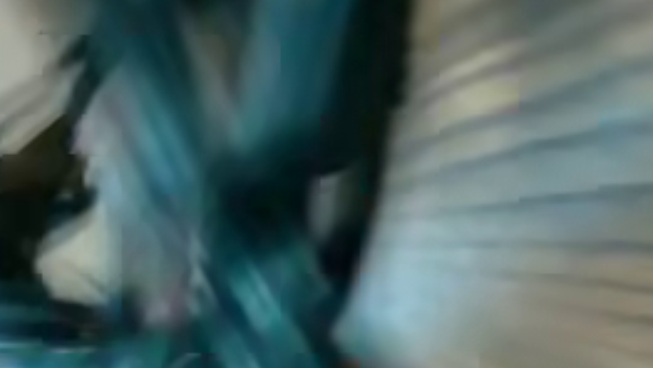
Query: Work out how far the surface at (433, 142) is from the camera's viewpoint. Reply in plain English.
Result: 0.151 metres.
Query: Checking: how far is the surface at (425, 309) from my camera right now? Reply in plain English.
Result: The camera is 0.226 metres from the surface at (425, 309).
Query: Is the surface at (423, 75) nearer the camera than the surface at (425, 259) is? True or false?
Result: true
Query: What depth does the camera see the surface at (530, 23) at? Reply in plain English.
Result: It's roughly 0.101 metres from the lens.
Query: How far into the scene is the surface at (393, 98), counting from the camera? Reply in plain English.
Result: Depth: 0.155 metres.
